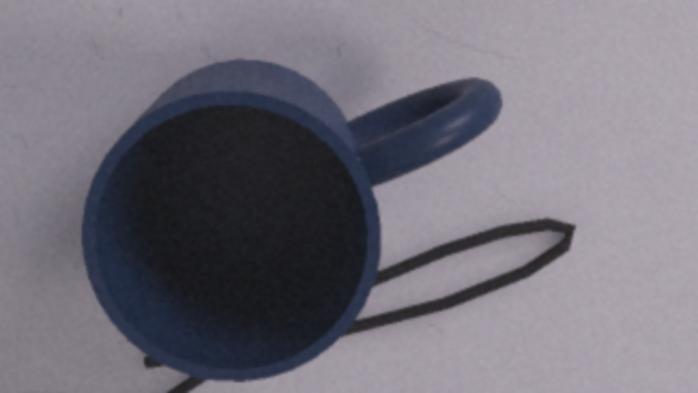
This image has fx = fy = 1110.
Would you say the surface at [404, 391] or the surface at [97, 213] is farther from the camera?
the surface at [404, 391]
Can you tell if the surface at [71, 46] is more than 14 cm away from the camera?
yep
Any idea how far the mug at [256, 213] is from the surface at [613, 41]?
11.0 cm
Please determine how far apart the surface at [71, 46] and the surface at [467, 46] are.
11.0 cm
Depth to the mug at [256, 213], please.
31.5 cm
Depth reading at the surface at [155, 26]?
30.7 cm
